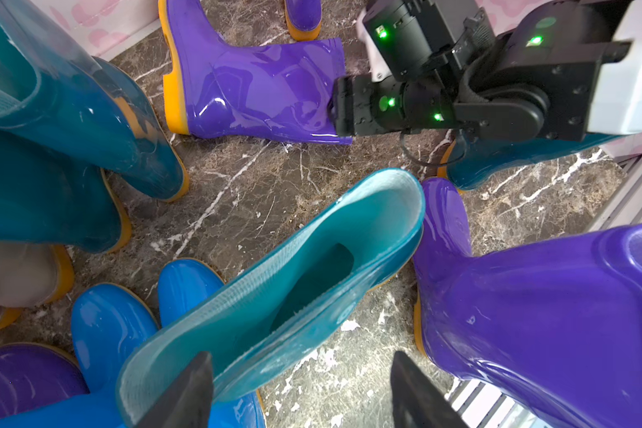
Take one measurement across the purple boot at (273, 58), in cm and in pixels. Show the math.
Real size: about 25.7 cm
Opposite edges: (171, 54), (344, 62)
Apparent size = sqrt((344 - 171)^2 + (62 - 54)^2) = 173 px
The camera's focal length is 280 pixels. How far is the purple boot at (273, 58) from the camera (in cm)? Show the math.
Depth = focal length * real size / apparent size = 280 * 25.7 / 173 = 41.6 cm
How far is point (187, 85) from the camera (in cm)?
38.7
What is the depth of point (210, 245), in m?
0.406
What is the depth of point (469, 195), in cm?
44.8
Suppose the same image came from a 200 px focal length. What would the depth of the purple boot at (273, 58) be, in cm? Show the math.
Depth = focal length * real size / apparent size = 200 * 25.7 / 173 = 29.7 cm
